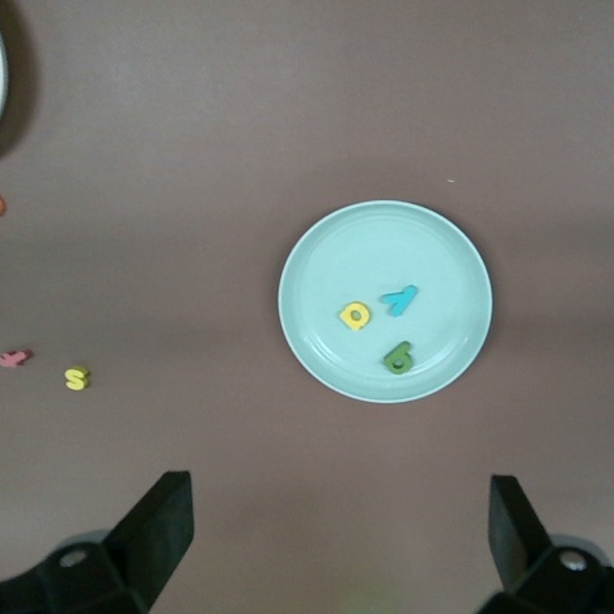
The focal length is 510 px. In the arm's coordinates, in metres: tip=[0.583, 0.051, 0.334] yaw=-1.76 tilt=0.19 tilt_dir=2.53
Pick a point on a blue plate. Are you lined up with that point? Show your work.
Blue plate: pixel (382, 279)
Where the gripper would land: (390, 265)
Error right in the image ≈ -0.008 m
Error up in the image ≈ -0.014 m
Image right, in the arm's axes = (cos(yaw), sin(yaw)) = (cos(-1.76), sin(-1.76)) = (-0.188, -0.982)
Image up, in the arm's axes = (-sin(yaw), cos(yaw)) = (0.982, -0.188)
Move = error right × image right + error up × image up = -0.008 × (-0.188, -0.982) + (-0.014) × (0.982, -0.188) = (-0.012, 0.010) m
Target = tip + move = (0.583, 0.051) + (-0.012, 0.010) = (0.571, 0.061) m
Distance to move = √((-0.012)² + 0.010²) = 0.016 m
Lined up (within 0.02 m)? 0.016 < 0.02, so yes
